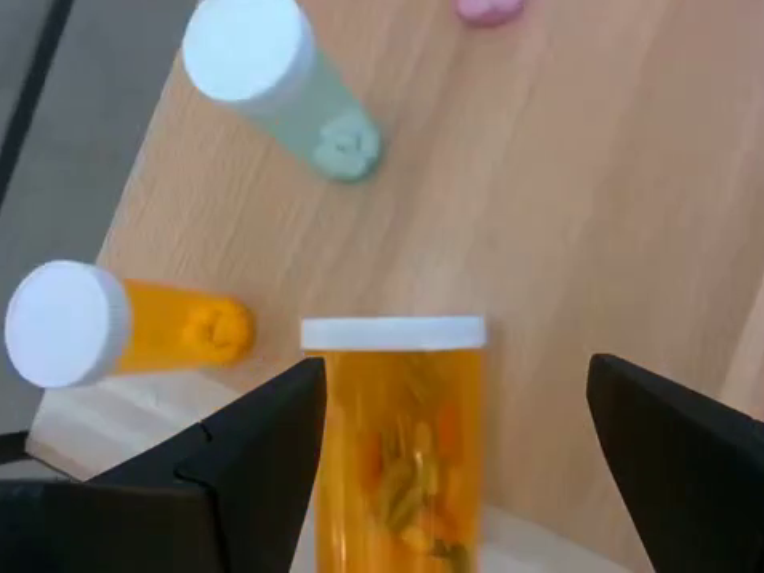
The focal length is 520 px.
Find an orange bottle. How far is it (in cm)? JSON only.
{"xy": [95, 325], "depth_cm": 10.4}
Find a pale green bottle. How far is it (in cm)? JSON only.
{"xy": [260, 69], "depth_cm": 9.8}
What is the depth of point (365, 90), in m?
0.162
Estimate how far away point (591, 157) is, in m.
0.144
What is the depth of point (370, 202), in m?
0.157
